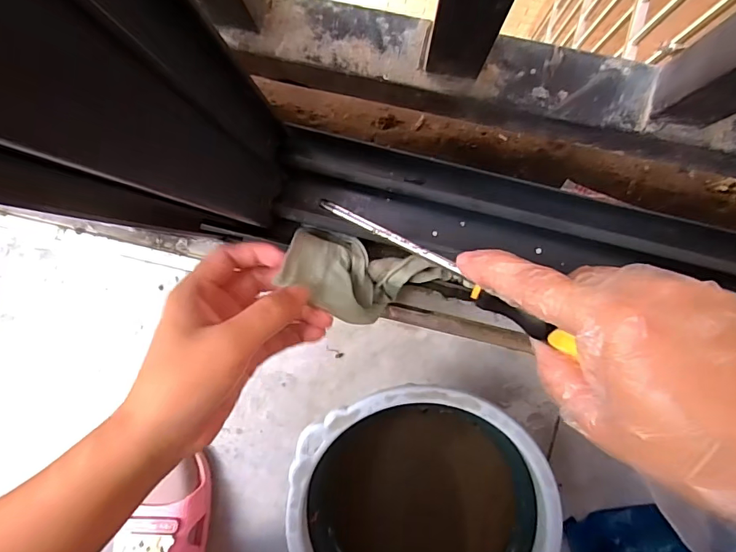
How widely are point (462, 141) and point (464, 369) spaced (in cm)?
24.6

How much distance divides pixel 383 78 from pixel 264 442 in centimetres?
38.8

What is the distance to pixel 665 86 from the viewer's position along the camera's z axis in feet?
0.802

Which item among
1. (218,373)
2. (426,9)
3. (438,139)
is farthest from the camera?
(426,9)

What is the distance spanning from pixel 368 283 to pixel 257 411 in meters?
0.271

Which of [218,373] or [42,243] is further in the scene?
[42,243]

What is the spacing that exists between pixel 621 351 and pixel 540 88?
6.40 inches

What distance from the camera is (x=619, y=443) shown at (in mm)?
171

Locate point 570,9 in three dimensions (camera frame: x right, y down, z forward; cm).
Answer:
(78.1, -102.6, 176.8)

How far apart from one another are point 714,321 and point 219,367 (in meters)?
0.206

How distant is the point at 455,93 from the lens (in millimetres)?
262

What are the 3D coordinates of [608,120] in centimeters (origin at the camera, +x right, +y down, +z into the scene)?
(13.5, -8.7, 25.8)

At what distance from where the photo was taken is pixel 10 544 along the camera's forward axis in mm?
207

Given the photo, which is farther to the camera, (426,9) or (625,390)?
(426,9)

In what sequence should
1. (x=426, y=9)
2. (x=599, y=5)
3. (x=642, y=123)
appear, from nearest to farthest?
(x=642, y=123)
(x=599, y=5)
(x=426, y=9)

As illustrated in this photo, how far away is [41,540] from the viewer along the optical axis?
208 millimetres

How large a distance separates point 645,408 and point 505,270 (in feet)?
0.238

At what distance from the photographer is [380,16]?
0.261 meters

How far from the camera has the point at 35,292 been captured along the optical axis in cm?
49.6

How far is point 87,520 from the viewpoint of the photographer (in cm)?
21.5

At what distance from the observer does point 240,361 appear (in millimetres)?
231

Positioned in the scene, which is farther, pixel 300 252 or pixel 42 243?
pixel 42 243

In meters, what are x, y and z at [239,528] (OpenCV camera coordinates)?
(-0.140, 0.275, 0.498)
